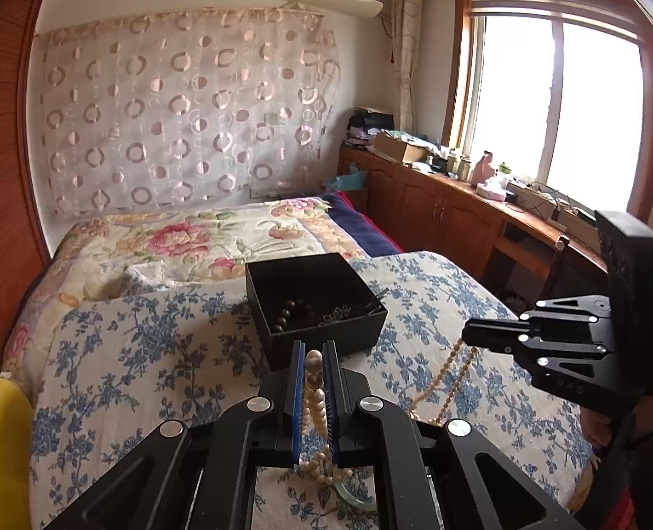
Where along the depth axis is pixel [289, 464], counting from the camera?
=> 6 centimeters
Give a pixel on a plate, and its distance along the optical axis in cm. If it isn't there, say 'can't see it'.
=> can't see it
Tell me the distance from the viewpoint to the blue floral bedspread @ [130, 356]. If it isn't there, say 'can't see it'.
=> 25 centimeters
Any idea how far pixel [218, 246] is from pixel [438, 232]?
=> 119 centimeters
